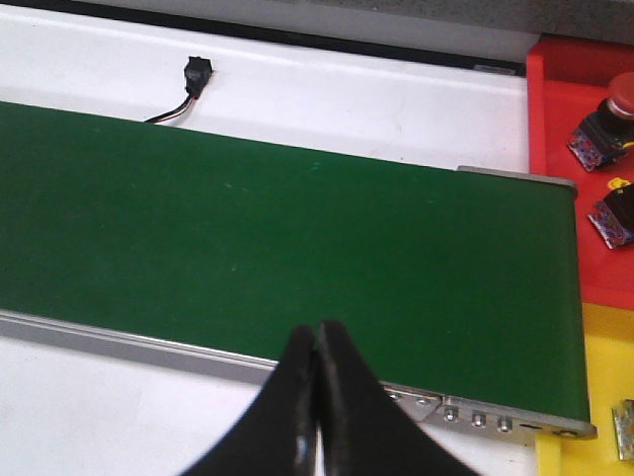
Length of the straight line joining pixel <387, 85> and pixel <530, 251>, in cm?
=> Approximately 22.8 cm.
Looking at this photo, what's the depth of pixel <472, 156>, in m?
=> The camera is 0.427 m from pixel <472, 156>.
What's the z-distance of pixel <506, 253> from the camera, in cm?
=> I'd say 30.7 cm.
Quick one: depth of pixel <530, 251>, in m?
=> Somewhere near 0.308 m.
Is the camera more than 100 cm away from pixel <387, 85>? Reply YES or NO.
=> NO
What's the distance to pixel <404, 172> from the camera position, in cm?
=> Roughly 33.4 cm from the viewpoint.
